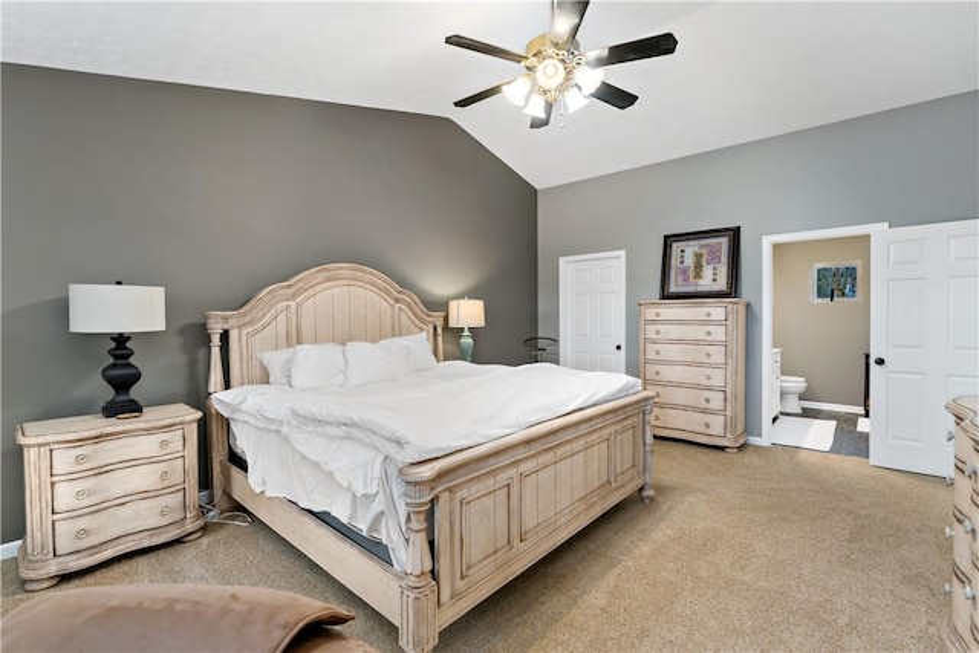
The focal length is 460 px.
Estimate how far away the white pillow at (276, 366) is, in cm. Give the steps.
Edges: (284, 348), (284, 385)
Real size ≈ 26.3 cm
Apparent size = 385 − 348 = 37 px
Distance from the camera = focal length × real size ÷ apparent size = 460 × 26.3 ÷ 37 = 327.0 cm
